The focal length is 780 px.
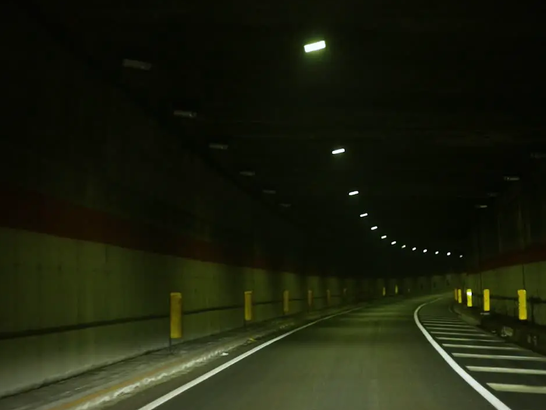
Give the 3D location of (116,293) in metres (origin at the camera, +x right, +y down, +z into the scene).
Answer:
(-3.62, 2.04, 18.03)

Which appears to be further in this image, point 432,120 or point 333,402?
point 432,120

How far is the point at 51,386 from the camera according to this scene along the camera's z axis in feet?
44.3

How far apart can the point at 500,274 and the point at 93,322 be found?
32918mm

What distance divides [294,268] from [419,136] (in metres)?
29.7

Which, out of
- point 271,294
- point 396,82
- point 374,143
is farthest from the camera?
point 271,294

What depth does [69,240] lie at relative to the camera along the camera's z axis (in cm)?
1516

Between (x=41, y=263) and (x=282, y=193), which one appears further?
(x=282, y=193)

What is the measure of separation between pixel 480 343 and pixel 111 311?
540 inches

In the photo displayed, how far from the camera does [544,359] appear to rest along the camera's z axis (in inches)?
793

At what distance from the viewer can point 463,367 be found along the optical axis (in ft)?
58.4

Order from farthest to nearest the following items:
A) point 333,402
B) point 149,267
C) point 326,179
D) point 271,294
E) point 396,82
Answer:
point 271,294, point 326,179, point 149,267, point 396,82, point 333,402

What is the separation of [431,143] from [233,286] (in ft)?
40.3

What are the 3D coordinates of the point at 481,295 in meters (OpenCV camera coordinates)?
(14.68, 6.39, 54.15)

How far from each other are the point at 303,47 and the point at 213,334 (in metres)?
15.5

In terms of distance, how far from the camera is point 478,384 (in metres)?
14.5

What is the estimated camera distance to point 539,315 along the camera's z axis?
104 feet

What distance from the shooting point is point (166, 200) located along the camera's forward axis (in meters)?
22.9

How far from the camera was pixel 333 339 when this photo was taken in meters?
27.4

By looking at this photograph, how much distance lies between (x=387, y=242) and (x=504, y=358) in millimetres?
58770

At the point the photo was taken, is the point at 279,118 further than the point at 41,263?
Yes

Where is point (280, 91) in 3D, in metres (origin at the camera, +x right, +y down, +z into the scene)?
(0.18, -2.76, 18.88)

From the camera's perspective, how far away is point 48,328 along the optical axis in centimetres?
1396
